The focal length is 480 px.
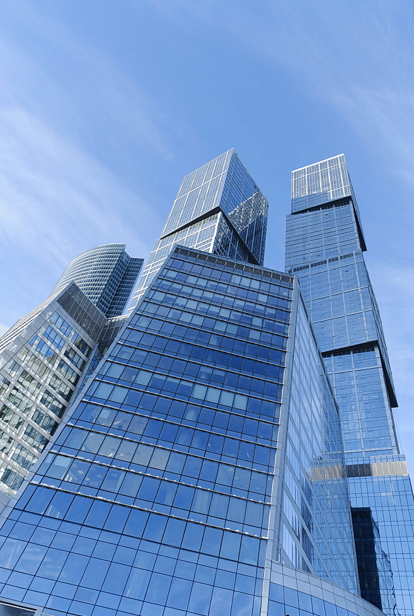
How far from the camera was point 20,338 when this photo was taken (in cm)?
7454

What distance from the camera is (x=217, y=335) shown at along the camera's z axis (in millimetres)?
63799

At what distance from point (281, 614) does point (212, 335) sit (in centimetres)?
3320

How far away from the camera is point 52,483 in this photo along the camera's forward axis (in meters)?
43.6

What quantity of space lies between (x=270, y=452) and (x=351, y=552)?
3699 centimetres

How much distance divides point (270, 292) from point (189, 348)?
20.5 meters

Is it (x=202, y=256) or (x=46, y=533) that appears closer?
(x=46, y=533)

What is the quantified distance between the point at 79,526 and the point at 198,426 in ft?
51.0

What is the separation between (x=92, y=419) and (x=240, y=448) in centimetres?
1564

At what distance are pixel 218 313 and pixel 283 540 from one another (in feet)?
103

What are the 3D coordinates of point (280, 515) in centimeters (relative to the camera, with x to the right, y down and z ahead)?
(697, 1978, 4613)

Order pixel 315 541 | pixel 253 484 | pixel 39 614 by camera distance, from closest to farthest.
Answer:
1. pixel 39 614
2. pixel 253 484
3. pixel 315 541

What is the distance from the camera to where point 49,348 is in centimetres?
7936

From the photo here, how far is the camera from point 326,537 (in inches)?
2506

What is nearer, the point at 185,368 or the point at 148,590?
the point at 148,590

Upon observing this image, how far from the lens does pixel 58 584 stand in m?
36.3

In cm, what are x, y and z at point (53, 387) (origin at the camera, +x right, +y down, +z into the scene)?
(-2487, 1302, 7858)

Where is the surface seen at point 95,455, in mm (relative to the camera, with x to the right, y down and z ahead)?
(-10682, 14195, 46360)

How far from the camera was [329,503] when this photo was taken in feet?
231

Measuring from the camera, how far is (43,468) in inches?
1766

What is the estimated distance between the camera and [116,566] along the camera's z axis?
38.3m

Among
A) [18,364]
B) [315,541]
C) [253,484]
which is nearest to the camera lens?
[253,484]

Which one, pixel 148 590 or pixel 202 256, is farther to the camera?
pixel 202 256
